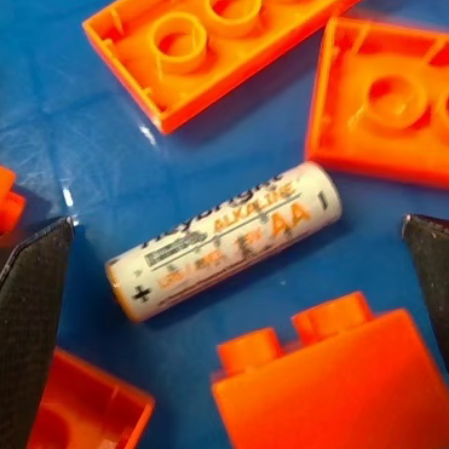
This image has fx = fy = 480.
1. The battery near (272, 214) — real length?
~5 centimeters.
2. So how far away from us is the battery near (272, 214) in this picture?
~10 centimeters.
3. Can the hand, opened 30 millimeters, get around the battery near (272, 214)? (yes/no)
Yes.
